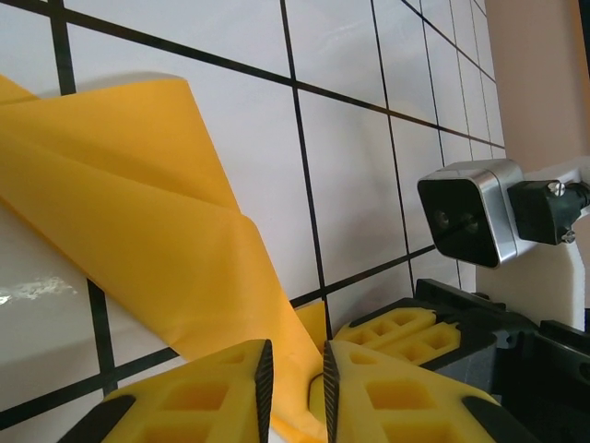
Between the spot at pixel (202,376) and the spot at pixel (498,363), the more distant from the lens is the spot at pixel (498,363).
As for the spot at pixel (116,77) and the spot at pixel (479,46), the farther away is the spot at pixel (479,46).
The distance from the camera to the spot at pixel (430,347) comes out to 14.0 centimeters.
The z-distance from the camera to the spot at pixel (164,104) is 11.7 centimeters.
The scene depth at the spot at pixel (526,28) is 57.4 centimeters.
